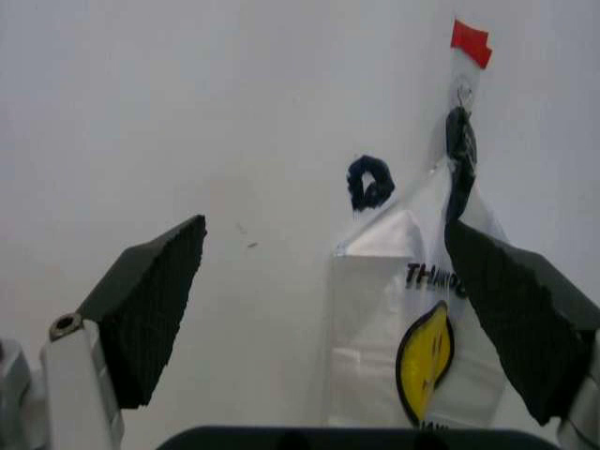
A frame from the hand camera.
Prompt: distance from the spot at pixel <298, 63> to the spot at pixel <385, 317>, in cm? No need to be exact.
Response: 24 centimeters

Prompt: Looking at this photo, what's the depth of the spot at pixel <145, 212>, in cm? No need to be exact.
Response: 33 centimeters

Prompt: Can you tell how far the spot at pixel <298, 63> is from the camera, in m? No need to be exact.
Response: 0.34 meters

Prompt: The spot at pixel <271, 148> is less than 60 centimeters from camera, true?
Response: Yes

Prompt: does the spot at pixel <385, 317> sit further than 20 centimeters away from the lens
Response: Yes

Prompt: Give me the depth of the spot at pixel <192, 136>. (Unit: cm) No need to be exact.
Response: 33 centimeters

